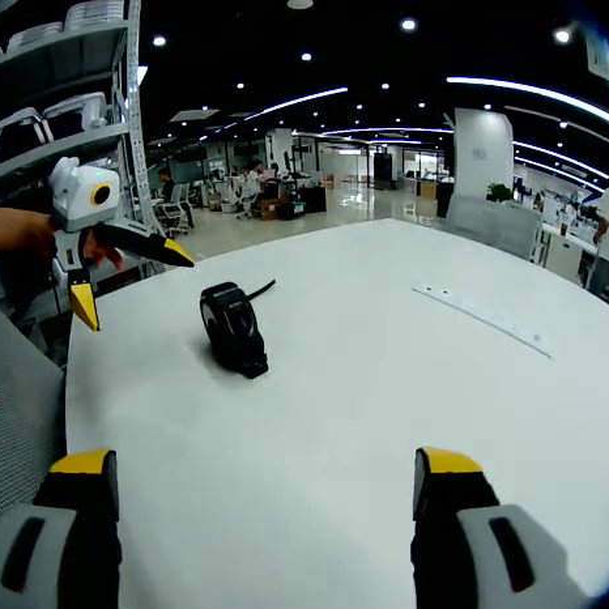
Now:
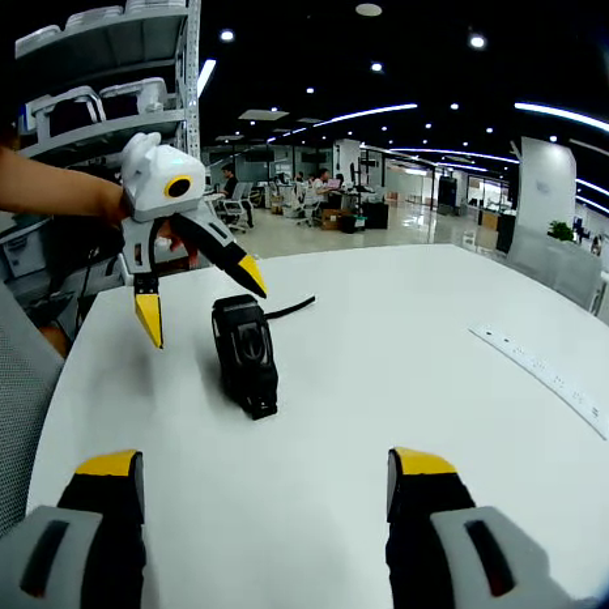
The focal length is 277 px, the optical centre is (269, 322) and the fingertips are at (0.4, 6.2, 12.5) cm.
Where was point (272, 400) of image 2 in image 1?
[264, 360]
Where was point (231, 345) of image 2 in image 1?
[225, 322]
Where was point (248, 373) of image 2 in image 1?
[241, 342]
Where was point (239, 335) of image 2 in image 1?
[231, 312]
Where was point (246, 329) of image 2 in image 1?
[236, 307]
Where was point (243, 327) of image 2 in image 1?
[233, 305]
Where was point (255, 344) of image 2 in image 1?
[245, 317]
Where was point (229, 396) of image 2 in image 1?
[224, 367]
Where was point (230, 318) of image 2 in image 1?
[221, 300]
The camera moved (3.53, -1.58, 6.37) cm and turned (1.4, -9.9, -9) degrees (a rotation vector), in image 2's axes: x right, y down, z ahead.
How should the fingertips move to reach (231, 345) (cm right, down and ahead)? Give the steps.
Same point in image 1: (225, 322)
Lens distortion: small
Without the rotation = (225, 322) rotated by (-1.4, 9.9, 9) degrees = (273, 326)
Disparity in x = 273 - 231 = 42 px
Pixels from centre = 273 - 269 = 4 px
Depth = (focal length * move right - pixels from centre * move ahead) / disparity = (277 * 3.53 - 4 * 6.37) / 42 = (977.81 - 25.48) / 42 = 952.33 / 42 = 22.7 cm
Right of the camera = (x - centre x) * depth / focal length = (231 - 269) * 22.7 / 277 = -3.1 cm
Down from the camera = (y - centre y) * depth / focal length = (345 - 322) * 22.7 / 277 = 1.9 cm
From the fingertips = (right, down, depth) - fingertips = (-3.1, 1.9, 22.7) - (0.4, 6.2, 12.5) = (-3.5, -4.3, 10.2) cm
Between the fingers? no
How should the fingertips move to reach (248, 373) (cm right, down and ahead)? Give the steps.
Same point in image 1: (241, 342)
Lens distortion: small
Without the rotation = (241, 342) rotated by (-1.4, 9.9, 9) degrees = (285, 348)
Disparity in x = 285 - 248 = 37 px
Pixels from centre = 285 - 269 = 16 px
Depth = (focal length * move right - pixels from centre * move ahead) / disparity = (277 * 3.53 - 16 * 6.37) / 37 = (977.81 - 101.92) / 37 = 875.89 / 37 = 23.7 cm
Right of the camera = (x - centre x) * depth / focal length = (248 - 269) * 23.7 / 277 = -1.8 cm
Down from the camera = (y - centre y) * depth / focal length = (373 - 322) * 23.7 / 277 = 4.4 cm
From the fingertips = (right, down, depth) - fingertips = (-1.8, 4.4, 23.7) - (0.4, 6.2, 12.5) = (-2.2, -1.8, 11.2) cm
Between the fingers? no
